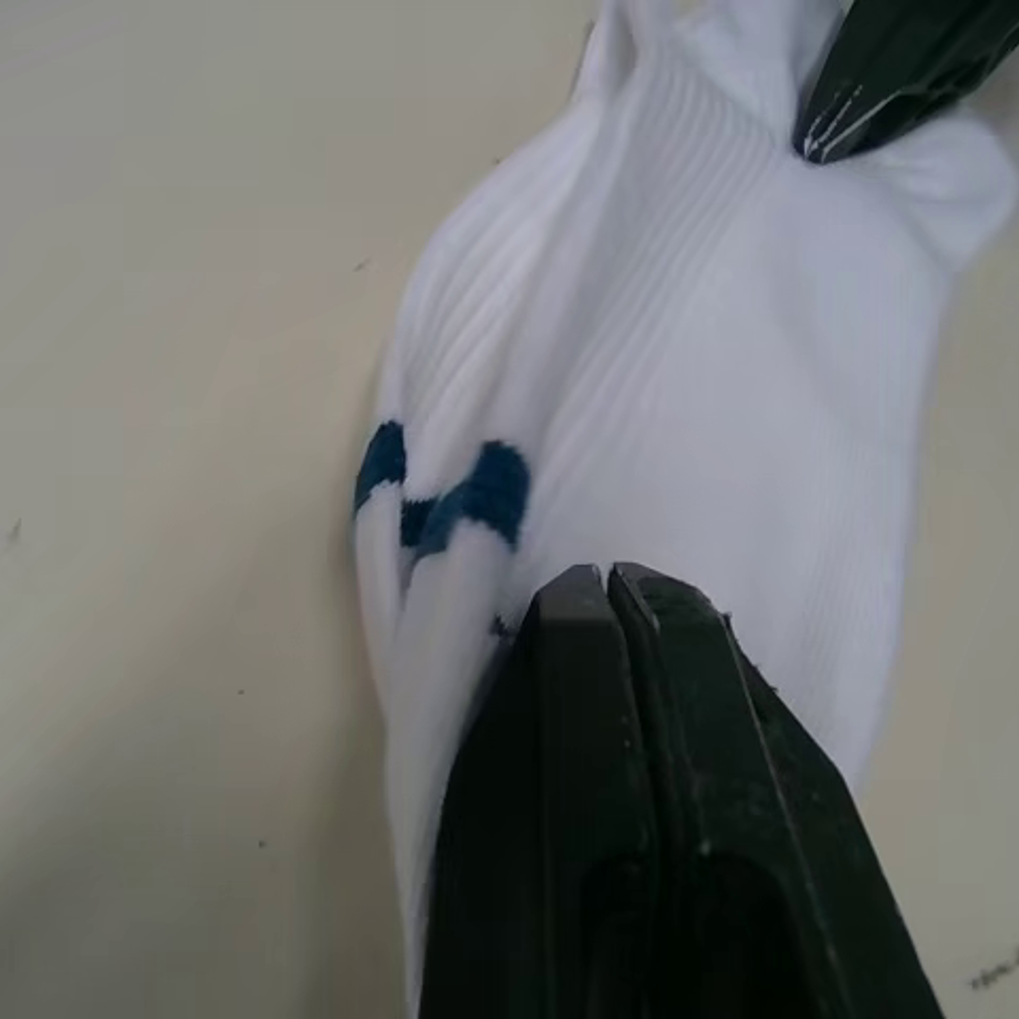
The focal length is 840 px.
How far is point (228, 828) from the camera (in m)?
0.09
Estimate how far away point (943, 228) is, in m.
0.18
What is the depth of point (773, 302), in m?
0.14
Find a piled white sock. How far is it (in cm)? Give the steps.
Position in the image: (661, 361)
Edges: (372, 440), (902, 576)
Apparent size = √((902 − 372)² + (576 − 440)²) = 547 px
Real size ≈ 7.9 cm
Distance from the camera = focal length × real size ÷ apparent size = 840 × 7.9 ÷ 547 = 12.1 cm
